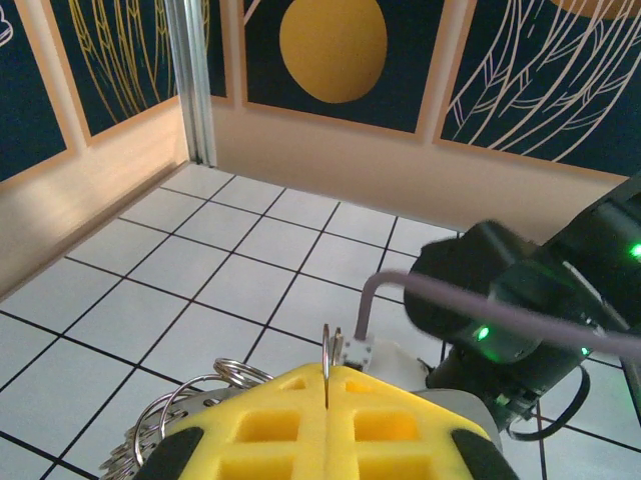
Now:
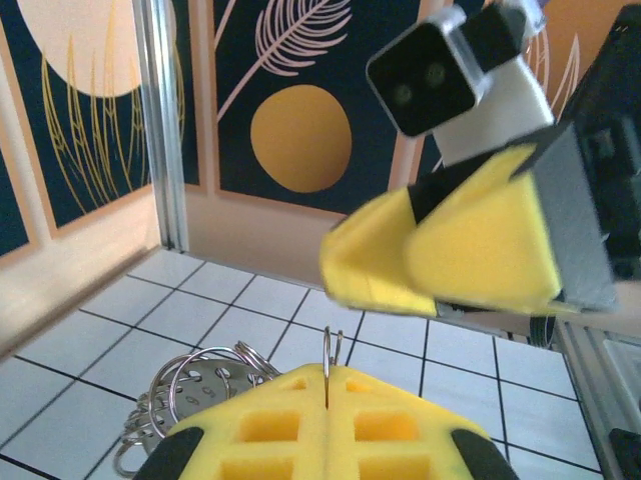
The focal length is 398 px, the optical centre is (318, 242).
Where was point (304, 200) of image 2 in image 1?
[335, 111]
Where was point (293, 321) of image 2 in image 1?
[325, 231]
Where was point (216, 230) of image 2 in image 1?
[244, 145]
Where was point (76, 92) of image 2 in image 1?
out of view
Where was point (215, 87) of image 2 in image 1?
out of view
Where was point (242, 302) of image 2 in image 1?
[274, 213]
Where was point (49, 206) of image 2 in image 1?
[82, 112]
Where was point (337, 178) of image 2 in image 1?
[369, 87]
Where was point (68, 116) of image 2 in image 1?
[93, 15]
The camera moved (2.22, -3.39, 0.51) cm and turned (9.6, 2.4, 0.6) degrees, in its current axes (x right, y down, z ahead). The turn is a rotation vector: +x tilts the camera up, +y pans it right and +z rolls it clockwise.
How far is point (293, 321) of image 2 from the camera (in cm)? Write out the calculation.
Same point in image 1: (325, 231)
Lens distortion: small
Without the rotation = (325, 231) rotated by (-9.6, -2.4, -0.6) degrees = (309, 298)
Disparity in y = 298 - 321 = -23 px
Pixels from centre = 298 - 242 = 56 px
Depth = (focal length * move down - pixels from centre * move ahead) / disparity = (398 * (-3.39) - 56 * 0.51) / (-23) = (-1349.22 - 28.56) / (-23) = -1377.78 / (-23) = 59.9 cm
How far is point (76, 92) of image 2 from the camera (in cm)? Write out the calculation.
Same point in image 1: out of view, so can't triangulate
Estimated depth ≈ 54.1 cm
